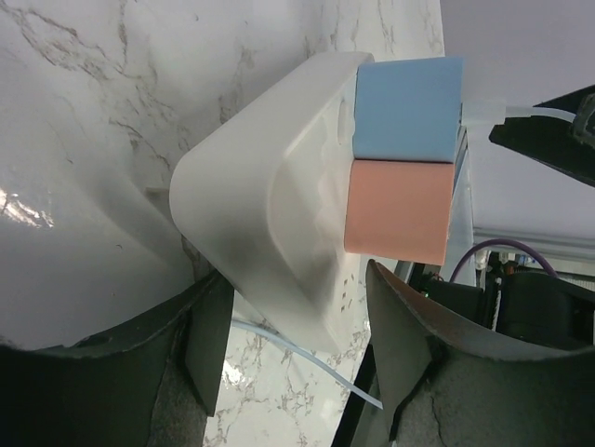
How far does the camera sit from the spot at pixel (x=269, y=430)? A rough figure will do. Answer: about 19 cm
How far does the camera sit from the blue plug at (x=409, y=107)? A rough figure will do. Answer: about 15 cm
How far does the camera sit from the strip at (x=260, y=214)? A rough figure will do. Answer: about 9 cm
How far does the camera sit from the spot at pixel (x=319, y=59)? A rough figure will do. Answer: about 17 cm
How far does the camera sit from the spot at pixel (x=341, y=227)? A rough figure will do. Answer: about 15 cm
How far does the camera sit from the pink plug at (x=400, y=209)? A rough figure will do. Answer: about 15 cm
